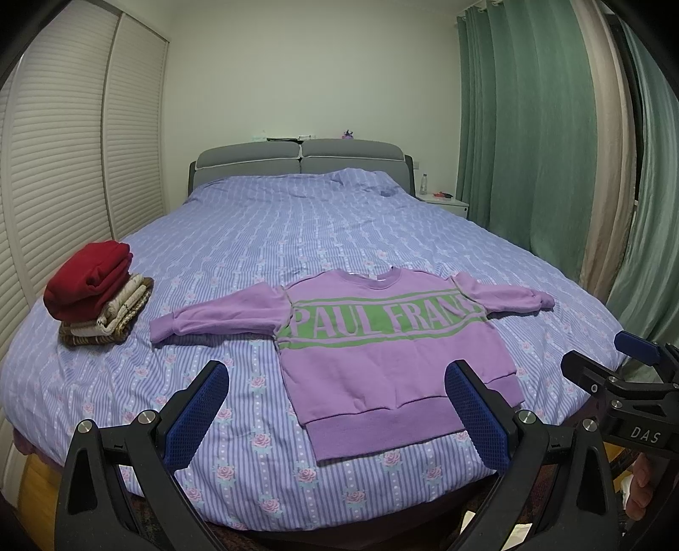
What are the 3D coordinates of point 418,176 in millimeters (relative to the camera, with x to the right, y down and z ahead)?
(790, -1074, 2267)

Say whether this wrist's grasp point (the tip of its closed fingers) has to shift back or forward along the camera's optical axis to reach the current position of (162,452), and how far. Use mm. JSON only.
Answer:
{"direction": "back", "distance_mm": 77}

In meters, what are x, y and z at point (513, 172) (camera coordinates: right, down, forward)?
(1.283, -0.838, 1.442)

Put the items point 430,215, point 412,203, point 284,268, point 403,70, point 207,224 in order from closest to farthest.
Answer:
1. point 284,268
2. point 207,224
3. point 430,215
4. point 412,203
5. point 403,70

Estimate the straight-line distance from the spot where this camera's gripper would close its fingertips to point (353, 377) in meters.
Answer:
0.227

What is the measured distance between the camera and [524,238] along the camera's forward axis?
146.9 cm

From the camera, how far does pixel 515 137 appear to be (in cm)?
132.2

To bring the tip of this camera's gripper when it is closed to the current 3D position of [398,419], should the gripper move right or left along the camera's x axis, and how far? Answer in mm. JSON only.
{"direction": "right", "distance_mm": 77}

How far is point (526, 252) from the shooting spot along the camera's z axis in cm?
76.4

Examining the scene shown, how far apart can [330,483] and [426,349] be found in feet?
0.805

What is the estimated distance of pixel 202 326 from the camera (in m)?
0.386

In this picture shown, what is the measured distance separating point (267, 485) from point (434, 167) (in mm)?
2651

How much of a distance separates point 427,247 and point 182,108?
8.131 feet

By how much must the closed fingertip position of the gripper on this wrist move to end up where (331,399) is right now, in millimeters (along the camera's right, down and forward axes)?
(-6, 106, 181)

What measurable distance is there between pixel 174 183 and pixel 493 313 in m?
2.651

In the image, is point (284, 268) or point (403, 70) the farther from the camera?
point (403, 70)

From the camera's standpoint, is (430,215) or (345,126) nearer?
(430,215)

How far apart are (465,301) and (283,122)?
2.190 meters

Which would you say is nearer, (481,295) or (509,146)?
(481,295)

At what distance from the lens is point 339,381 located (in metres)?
0.335

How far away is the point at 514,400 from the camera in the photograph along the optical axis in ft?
0.961

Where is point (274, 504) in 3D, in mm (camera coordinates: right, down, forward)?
(-71, 250, 218)

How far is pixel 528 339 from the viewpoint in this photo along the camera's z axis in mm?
390

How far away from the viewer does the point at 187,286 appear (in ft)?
1.668

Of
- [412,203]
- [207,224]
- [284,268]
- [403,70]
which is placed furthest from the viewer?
[403,70]

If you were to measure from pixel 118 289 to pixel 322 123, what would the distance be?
7.127ft

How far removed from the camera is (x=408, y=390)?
32.0 cm
